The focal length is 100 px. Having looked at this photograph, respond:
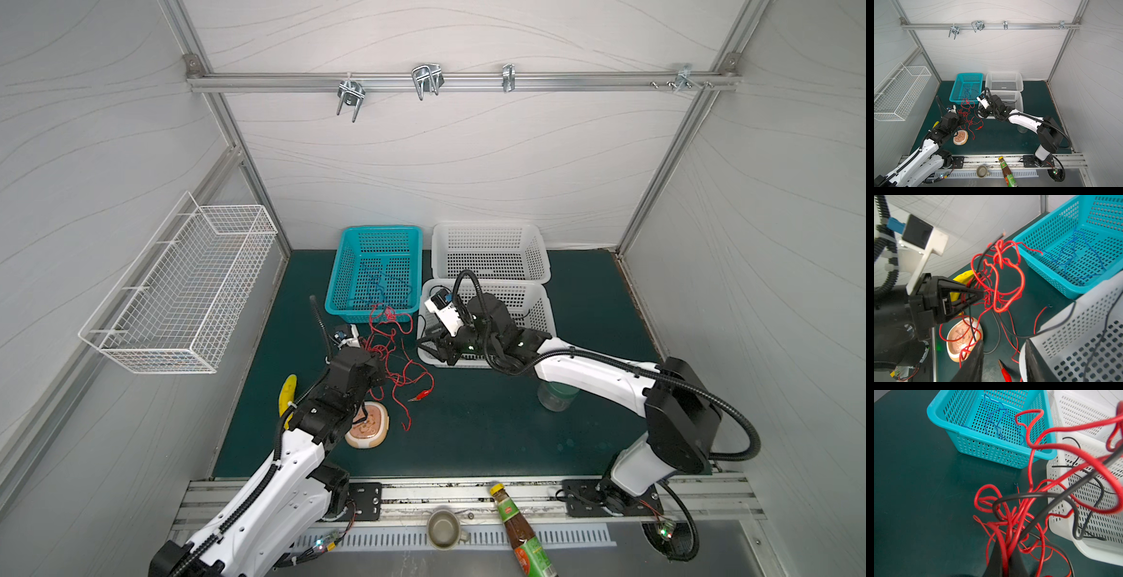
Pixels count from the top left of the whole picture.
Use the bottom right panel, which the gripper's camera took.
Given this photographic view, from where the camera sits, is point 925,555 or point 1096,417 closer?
point 925,555

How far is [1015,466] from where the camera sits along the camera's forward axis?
0.949 feet

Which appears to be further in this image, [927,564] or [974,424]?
[974,424]

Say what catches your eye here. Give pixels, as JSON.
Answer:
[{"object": "black cable", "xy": [1050, 507]}]

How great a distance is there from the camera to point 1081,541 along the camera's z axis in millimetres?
146

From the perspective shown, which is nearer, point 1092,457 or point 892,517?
point 1092,457

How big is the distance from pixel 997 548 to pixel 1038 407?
0.402m

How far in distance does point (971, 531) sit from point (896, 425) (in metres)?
0.312

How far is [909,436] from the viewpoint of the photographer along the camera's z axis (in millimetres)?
272

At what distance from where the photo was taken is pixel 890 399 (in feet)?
1.005

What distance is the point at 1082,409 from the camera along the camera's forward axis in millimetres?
417

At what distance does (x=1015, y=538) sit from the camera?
0.252ft

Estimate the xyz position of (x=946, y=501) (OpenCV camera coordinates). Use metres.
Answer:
(-0.111, 0.034, 0.229)

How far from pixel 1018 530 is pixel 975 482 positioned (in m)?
0.198

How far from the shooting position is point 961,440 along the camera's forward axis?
0.741ft

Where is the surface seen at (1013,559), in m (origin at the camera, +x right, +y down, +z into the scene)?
(0.010, 0.043, 0.065)

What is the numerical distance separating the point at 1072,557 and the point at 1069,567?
22mm

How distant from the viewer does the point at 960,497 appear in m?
0.239
